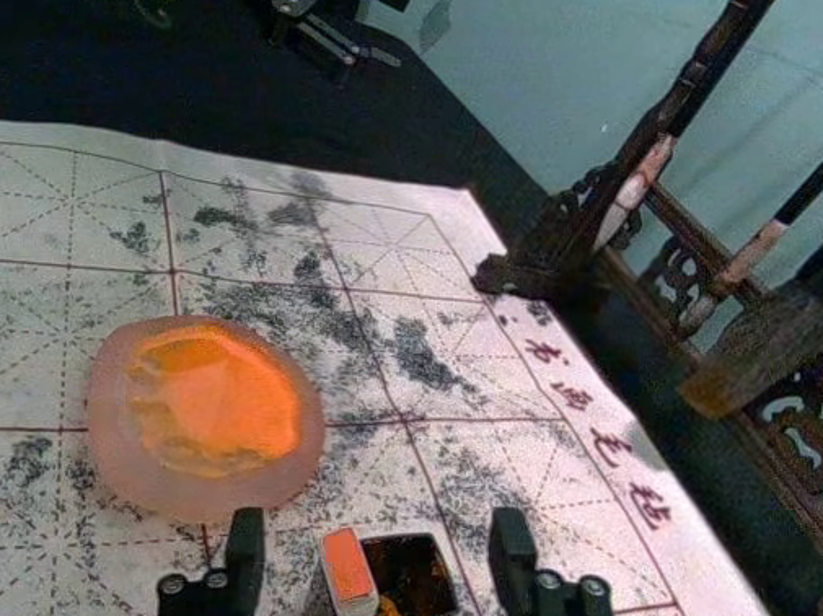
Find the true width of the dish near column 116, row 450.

9.5 cm

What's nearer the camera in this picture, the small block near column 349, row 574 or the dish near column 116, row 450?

the small block

